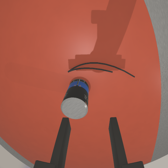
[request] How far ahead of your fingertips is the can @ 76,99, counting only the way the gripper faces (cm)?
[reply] Estimated 9.7 centimetres.
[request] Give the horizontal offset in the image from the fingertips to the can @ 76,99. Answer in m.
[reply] From here, 0.032 metres left.
